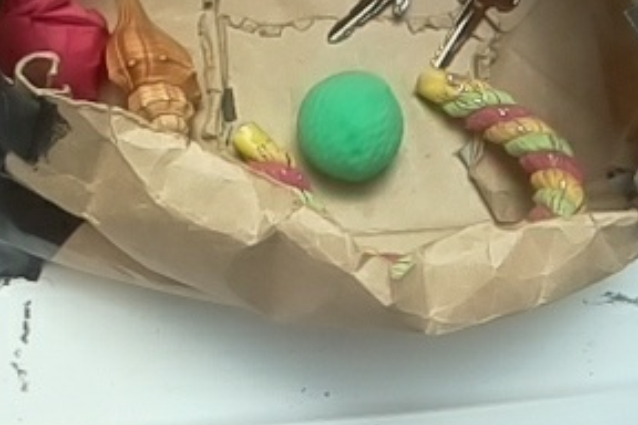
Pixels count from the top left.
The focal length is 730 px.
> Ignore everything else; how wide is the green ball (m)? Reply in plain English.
Roughly 0.041m.
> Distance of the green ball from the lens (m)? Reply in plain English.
About 0.281m.
